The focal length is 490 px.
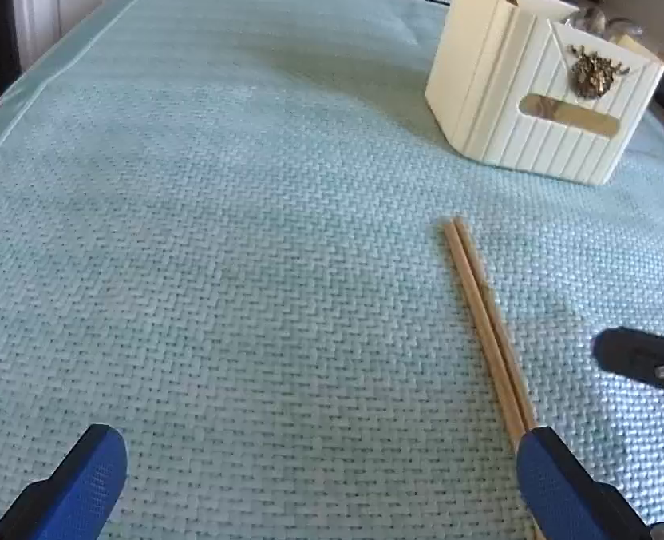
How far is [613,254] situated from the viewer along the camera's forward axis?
1.006ft

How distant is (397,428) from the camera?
0.633ft

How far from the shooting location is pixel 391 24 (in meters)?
0.581

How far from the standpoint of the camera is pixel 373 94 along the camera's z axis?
411mm

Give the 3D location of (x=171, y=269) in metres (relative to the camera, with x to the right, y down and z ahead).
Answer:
(-0.078, -0.001, 0.233)

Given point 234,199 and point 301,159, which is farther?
point 301,159

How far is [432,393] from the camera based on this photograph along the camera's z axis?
0.682ft

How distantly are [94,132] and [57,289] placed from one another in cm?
14.9

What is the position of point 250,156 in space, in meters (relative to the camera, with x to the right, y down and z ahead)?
(-0.053, -0.074, 0.312)

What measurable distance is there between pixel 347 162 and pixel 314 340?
0.150 metres

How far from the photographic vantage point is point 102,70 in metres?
0.377

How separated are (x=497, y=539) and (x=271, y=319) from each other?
0.136 meters

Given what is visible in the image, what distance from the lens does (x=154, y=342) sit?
0.661 feet

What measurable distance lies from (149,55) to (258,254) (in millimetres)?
283

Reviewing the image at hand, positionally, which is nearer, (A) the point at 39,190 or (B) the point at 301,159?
(A) the point at 39,190

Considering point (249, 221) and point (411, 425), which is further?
point (249, 221)

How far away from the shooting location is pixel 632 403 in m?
0.220
